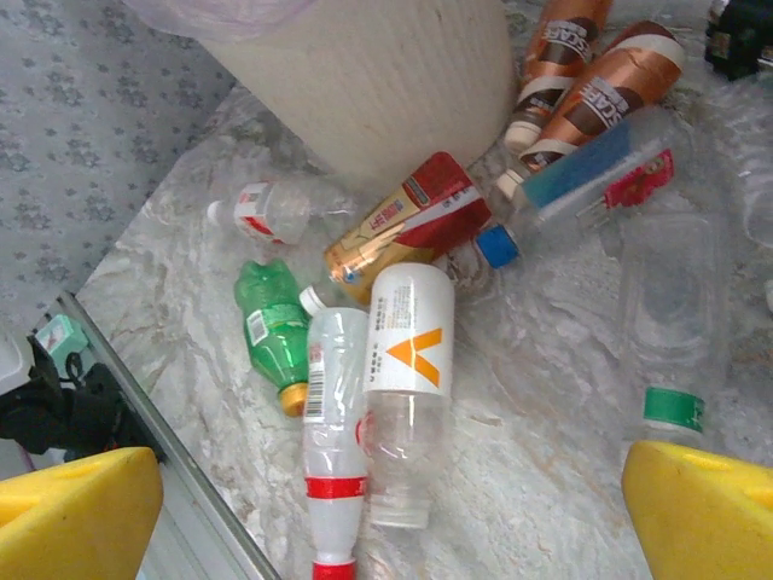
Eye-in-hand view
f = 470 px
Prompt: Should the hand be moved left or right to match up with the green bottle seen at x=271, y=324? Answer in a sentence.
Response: The lateral correction needed for the green bottle seen at x=271, y=324 is to the left.

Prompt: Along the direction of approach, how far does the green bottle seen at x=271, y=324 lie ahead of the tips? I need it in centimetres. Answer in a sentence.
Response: Moving straight along its axis, the tool tip reaches the level of the green bottle seen at x=271, y=324 after 29.2 centimetres.

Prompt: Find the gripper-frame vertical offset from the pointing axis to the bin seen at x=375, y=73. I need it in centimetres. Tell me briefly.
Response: You'd move 6.9 centimetres up.

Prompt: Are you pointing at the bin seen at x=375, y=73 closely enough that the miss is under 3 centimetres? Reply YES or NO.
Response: NO

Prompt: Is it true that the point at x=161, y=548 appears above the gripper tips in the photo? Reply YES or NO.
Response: NO.

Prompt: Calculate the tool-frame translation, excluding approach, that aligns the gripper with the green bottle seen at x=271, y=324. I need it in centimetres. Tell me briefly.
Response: Move 10.2 centimetres left and 13.1 centimetres down.

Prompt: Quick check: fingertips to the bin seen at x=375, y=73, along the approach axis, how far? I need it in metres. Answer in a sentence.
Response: The forward offset of the bin seen at x=375, y=73 from the gripper's fingertips along the gripper's axis is 0.304 metres.

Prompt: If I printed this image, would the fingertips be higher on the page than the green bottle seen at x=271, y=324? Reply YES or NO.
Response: NO.

